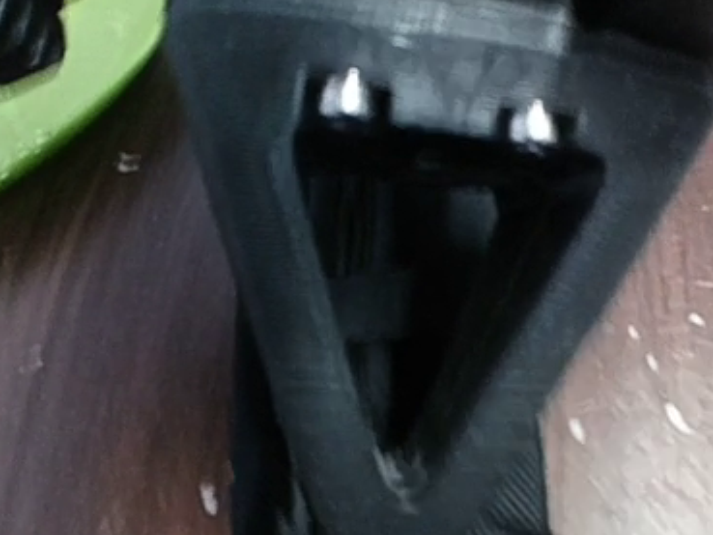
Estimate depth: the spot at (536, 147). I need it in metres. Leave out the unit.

0.070

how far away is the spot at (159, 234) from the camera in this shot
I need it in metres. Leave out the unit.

0.153

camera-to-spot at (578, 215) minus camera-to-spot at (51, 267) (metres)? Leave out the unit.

-0.075

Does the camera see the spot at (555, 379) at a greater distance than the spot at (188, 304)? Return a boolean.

false

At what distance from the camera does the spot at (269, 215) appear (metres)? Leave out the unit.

0.068

